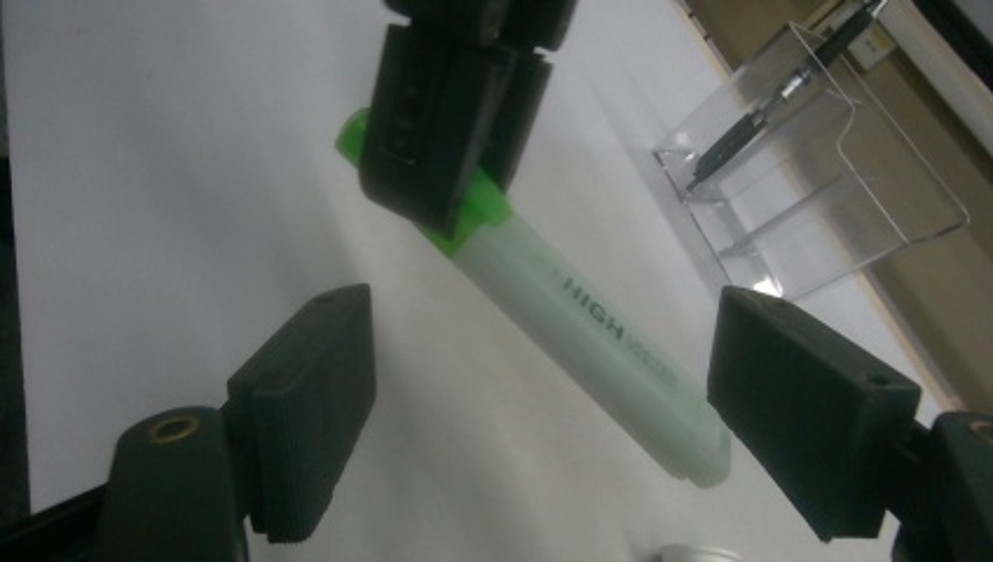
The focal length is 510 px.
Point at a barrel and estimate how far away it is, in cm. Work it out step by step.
Location: (586, 319)
Edges: (561, 366), (617, 307)
Apparent span = sqrt((617 - 561)^2 + (366 - 307)^2) = 81 px
Physical span: about 2.0 cm
Distance = focal length * physical span / apparent span = 510 * 2.0 / 81 = 12.6 cm
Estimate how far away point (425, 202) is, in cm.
10.8
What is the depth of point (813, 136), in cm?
25.7
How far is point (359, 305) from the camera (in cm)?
9.0
